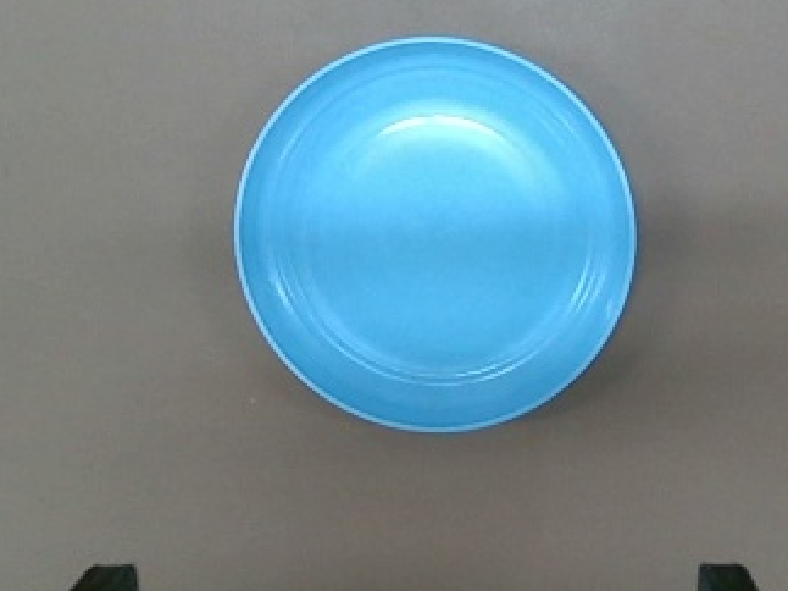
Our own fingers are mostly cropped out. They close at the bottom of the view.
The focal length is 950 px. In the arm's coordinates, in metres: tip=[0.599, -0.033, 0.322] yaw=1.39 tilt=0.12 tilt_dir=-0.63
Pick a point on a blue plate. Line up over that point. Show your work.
Blue plate: pixel (437, 238)
Going straight down, the gripper lands at: (493, 225)
Error right in the image ≈ -0.029 m
Error up in the image ≈ -0.005 m
Image right, in the arm's axes = (cos(yaw), sin(yaw)) = (cos(1.39), sin(1.39)) = (0.180, 0.984)
Image up, in the arm's axes = (-sin(yaw), cos(yaw)) = (-0.984, 0.180)
Move = error right × image right + error up × image up = -0.029 × (0.180, 0.984) + (-0.005) × (-0.984, 0.180) = (0.000, -0.029) m
New position = tip + move = (0.599, -0.033) + (0.000, -0.029) = (0.599, -0.062) m
Distance to move = √(0.000² + (-0.029)²) = 0.029 m
Lined up before the move (within 0.02 m)? 0.029 ≥ 0.02, so no
